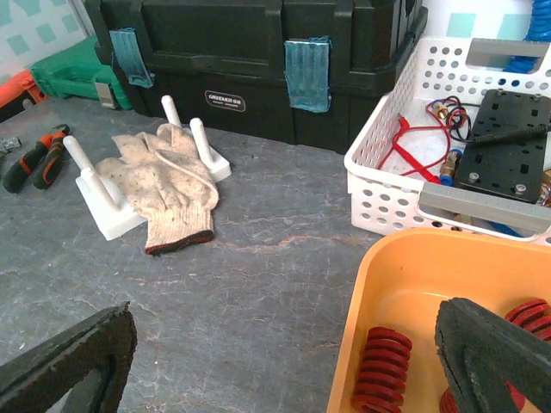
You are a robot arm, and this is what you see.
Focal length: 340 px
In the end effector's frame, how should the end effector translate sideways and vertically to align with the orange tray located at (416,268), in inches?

It's 4.2 in right and 3.3 in down in the gripper's frame.

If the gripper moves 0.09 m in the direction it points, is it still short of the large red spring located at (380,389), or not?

nope

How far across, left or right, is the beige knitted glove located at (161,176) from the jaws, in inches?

Something like 5.1 in left.

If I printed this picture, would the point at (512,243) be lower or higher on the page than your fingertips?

In the picture, the point at (512,243) appears higher than the fingertips.

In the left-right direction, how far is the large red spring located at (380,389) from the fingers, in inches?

It comes to 2.4 in right.

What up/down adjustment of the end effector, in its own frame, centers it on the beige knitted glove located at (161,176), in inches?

Move 2.6 in down.

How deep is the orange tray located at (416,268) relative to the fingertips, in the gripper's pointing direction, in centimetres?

That'd be 13.6 cm.

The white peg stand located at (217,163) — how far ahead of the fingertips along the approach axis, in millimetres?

I'd say 304 mm.

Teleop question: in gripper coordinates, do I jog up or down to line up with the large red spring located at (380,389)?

It's down.

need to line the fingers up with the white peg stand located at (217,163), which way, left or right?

Should be left.

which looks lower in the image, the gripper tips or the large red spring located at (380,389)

The large red spring located at (380,389) is lower in the image.

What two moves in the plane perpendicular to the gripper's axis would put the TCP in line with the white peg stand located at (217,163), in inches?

Go 2.9 in left and 2.5 in down.

